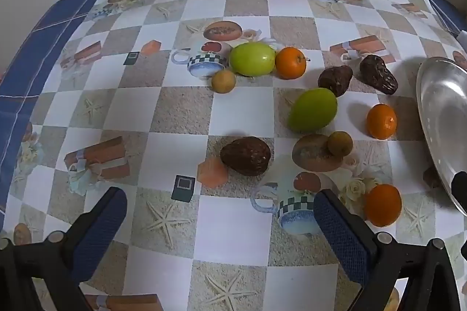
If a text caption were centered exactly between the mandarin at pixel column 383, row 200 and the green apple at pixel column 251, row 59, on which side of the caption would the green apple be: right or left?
left

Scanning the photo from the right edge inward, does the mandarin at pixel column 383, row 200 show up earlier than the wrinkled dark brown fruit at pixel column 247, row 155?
yes

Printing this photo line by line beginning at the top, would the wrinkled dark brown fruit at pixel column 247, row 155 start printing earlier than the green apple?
no

